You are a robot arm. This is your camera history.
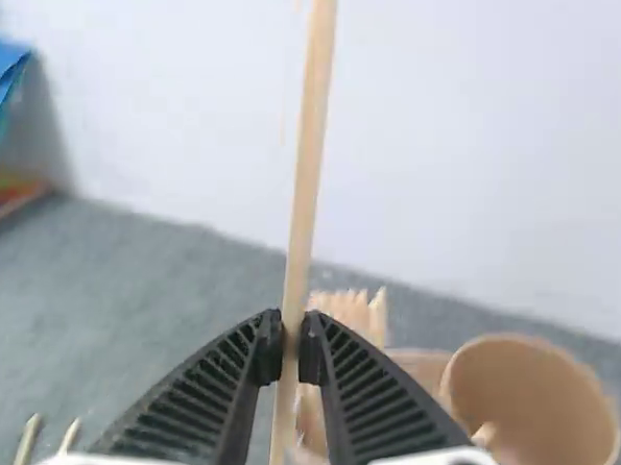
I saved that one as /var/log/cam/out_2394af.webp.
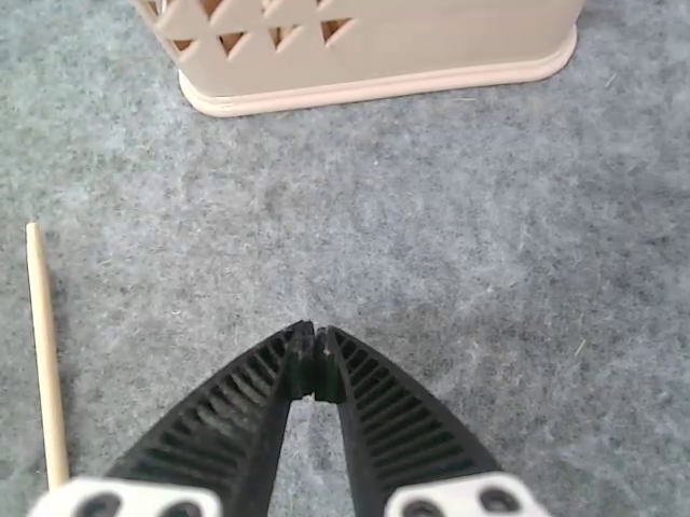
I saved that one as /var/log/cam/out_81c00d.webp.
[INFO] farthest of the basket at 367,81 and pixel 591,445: The basket at 367,81.
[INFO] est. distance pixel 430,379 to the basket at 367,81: 11 cm.
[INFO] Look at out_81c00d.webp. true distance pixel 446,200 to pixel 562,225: 4 cm.
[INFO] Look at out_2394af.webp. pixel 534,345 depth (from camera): 23 cm.
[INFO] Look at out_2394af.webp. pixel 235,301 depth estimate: 51 cm.
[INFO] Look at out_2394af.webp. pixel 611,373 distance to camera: 44 cm.
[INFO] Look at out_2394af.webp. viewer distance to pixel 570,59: 35 cm.
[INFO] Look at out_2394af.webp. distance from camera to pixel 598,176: 39 cm.
